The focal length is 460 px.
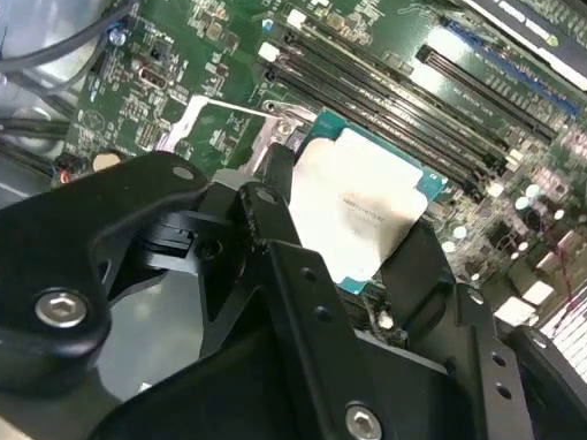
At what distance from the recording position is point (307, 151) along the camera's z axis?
13.4 centimetres

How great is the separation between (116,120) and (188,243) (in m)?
0.193

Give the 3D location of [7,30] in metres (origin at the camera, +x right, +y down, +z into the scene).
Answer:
(-0.160, -0.106, 0.262)

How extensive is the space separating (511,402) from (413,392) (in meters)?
0.018

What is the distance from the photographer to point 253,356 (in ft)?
0.242

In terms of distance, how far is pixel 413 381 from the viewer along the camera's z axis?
0.275ft

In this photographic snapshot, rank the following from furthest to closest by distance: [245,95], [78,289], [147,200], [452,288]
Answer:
1. [245,95]
2. [452,288]
3. [147,200]
4. [78,289]

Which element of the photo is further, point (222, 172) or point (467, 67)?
point (467, 67)

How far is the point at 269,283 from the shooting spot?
3.30 inches

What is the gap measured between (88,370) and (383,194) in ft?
0.323

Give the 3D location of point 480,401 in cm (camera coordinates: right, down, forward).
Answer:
(3.3, 3.2, 7.7)

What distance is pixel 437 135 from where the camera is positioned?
0.261 metres

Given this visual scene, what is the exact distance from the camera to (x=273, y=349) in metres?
0.077

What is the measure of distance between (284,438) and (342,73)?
217mm

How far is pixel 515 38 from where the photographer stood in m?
0.172

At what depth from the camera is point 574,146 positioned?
262mm

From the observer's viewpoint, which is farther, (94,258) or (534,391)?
(534,391)

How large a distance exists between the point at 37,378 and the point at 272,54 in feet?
0.661

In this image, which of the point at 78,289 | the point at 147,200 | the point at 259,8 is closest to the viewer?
the point at 78,289

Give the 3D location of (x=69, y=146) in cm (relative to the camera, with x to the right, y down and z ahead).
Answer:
(-13.4, -4.4, 27.8)

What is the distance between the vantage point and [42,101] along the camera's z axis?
0.283 m

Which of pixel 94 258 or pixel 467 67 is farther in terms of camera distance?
pixel 467 67

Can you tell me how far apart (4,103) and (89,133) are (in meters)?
0.061
